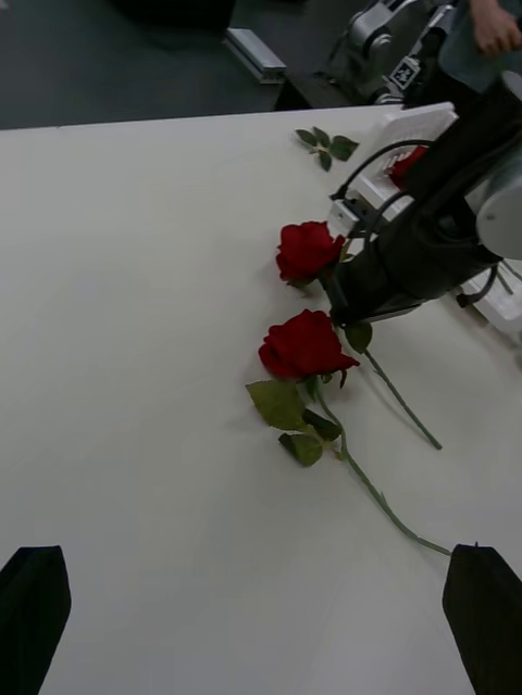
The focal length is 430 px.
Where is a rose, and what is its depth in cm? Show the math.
Pixel: (306, 344)
Endpoints: (266, 369), (336, 334)
Apparent size = √((336 - 266)² + (369 - 334)²) = 78 px
Actual size ≈ 7.8 cm
Depth = focal length × actual size / apparent size = 430 × 7.8 / 78 = 43.0 cm
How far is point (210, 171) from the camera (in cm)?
58.9
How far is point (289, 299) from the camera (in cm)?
51.6
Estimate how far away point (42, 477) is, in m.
0.32
